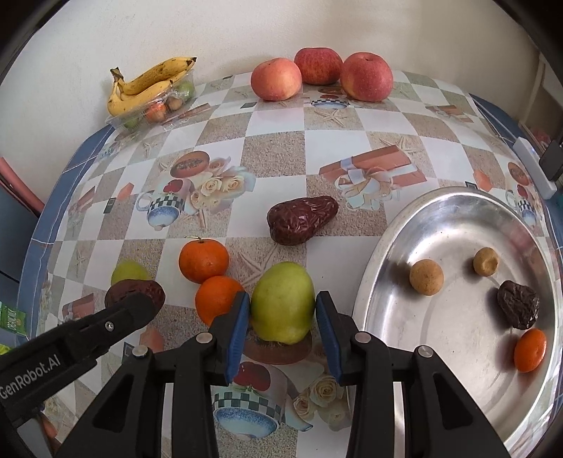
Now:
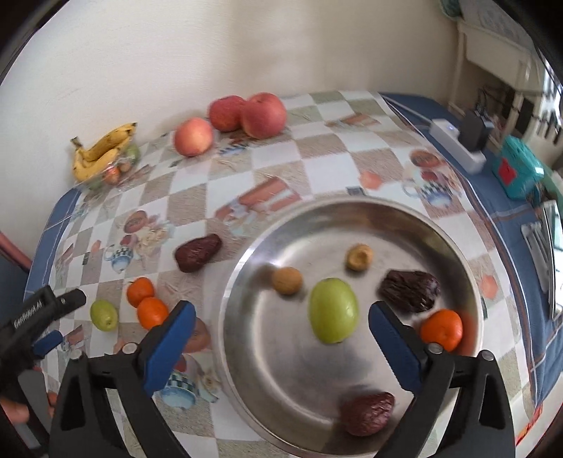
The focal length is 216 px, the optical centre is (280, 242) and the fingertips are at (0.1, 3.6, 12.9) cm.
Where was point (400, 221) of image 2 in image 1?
[516, 233]
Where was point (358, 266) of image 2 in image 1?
[486, 272]
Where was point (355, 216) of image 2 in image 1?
[484, 216]
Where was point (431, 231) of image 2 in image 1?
[535, 250]
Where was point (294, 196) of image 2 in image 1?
[418, 174]
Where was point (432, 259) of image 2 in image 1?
[530, 277]
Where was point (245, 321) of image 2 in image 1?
[375, 318]
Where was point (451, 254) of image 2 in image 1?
[546, 276]
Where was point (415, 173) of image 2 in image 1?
[513, 185]
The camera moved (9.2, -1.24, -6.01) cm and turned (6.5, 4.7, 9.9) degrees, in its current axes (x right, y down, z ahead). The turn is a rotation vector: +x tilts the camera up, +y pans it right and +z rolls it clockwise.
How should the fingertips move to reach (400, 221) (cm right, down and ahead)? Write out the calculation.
Same point in image 1: (516, 233)
Lens distortion: too large to triangulate
Estimated depth ≈ 19.0 cm
Right of the camera ≈ 11.9 cm
Down from the camera ≈ -2.0 cm
From the fingertips = (right, down, depth) - fingertips = (11.9, -2.0, 19.0) - (0.1, 3.6, 12.9) = (11.8, -5.6, 6.1) cm
Between the fingers? no
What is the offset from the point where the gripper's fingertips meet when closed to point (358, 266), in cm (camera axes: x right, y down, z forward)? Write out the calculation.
Same point in image 1: (486, 272)
Lens distortion: too large to triangulate
Estimated depth ≈ 18.5 cm
Right of the camera ≈ 7.0 cm
Down from the camera ≈ 2.2 cm
From the fingertips = (right, down, depth) - fingertips = (7.0, 2.2, 18.5) - (0.1, 3.6, 12.9) = (6.9, -1.4, 5.6) cm
Between the fingers? no
